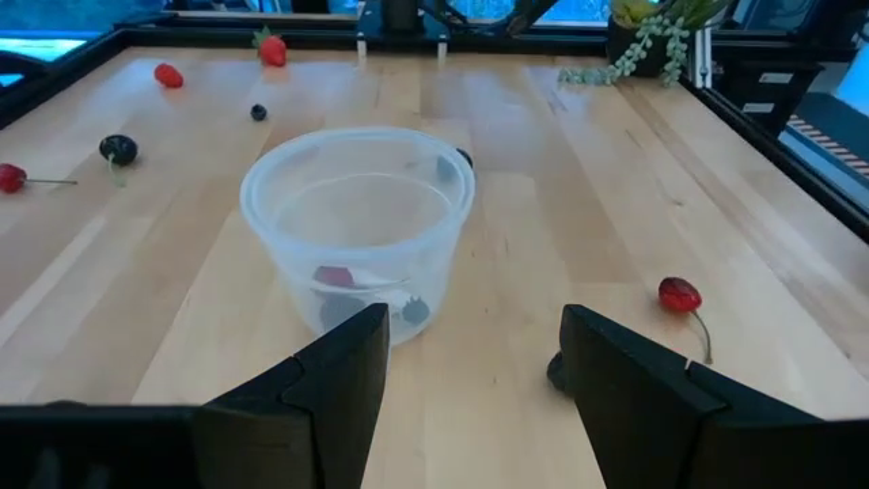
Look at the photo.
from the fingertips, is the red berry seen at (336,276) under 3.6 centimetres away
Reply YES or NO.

NO

